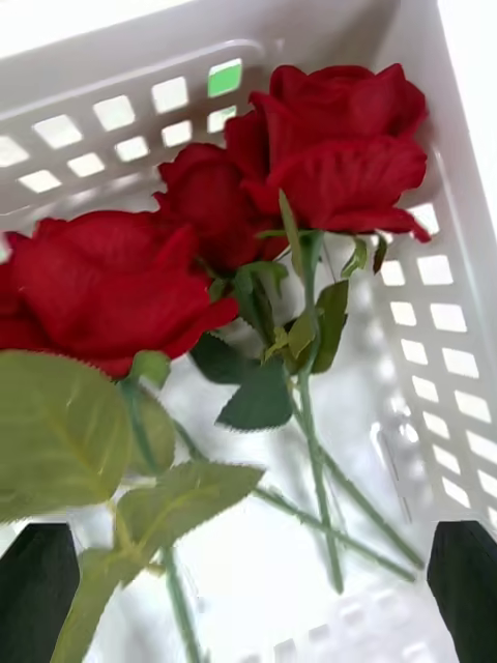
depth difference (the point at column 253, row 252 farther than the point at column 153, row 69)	4.8 cm
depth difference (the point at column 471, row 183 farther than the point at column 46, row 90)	2.4 cm
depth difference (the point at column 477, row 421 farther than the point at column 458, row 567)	13.3 cm
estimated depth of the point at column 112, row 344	15.3 cm
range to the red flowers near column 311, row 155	14.9 cm
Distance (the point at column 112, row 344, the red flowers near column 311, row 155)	10.2 cm
